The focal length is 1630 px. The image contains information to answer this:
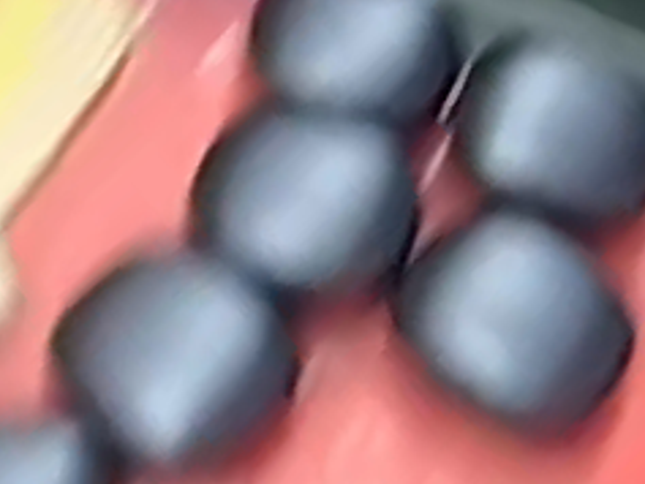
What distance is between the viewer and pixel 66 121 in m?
0.434

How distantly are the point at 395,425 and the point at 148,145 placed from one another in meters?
0.099

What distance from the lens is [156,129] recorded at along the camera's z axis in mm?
433

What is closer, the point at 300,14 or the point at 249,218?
the point at 249,218

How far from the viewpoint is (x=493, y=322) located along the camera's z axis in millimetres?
397

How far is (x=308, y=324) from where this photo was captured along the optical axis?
1.317ft

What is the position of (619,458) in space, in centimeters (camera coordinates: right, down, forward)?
(7.4, 5.4, 41.3)

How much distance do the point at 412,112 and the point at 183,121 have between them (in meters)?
0.061

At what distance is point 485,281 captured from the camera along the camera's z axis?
40.2 cm

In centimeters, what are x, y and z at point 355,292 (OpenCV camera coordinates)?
(0.8, 1.2, 40.6)

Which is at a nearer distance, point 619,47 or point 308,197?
point 308,197

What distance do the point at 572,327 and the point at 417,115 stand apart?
73mm

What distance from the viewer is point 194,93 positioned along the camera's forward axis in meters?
0.438

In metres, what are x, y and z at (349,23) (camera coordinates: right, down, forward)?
(0.007, -0.060, 0.445)

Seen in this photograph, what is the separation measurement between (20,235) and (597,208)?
5.80 inches

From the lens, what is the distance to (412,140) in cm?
43.2

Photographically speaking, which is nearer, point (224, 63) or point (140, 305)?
point (140, 305)

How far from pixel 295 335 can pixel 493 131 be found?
77 mm

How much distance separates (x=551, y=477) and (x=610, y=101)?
99 mm

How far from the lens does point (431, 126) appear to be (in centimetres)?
43.2

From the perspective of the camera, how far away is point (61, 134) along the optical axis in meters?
0.433
